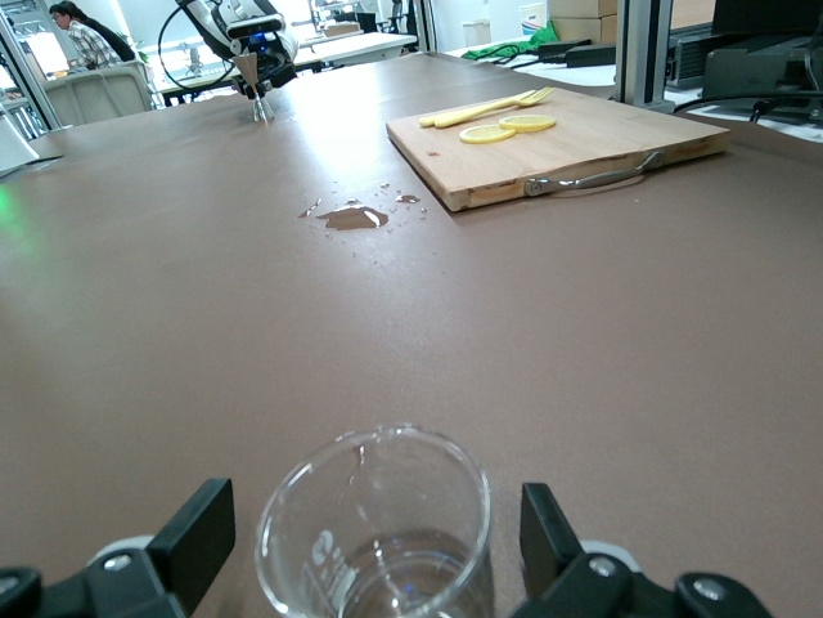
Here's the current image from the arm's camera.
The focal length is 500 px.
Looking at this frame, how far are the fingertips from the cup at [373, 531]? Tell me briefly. It measures 1.3 cm.
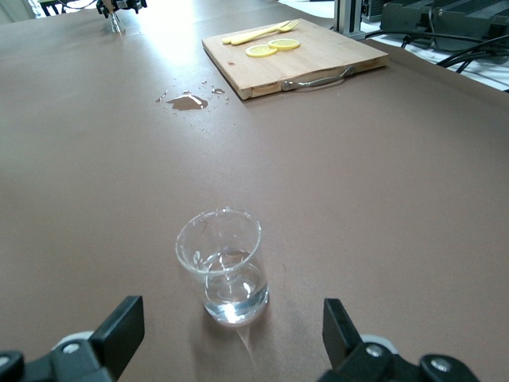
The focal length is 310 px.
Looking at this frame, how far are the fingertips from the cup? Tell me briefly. It measures 6.6 cm.
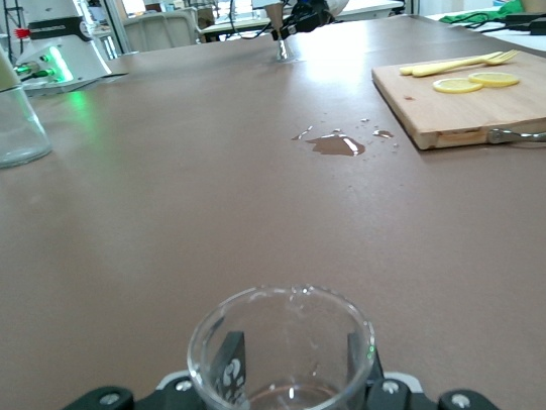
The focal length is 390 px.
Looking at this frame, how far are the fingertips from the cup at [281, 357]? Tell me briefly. It measures 2.0 cm.
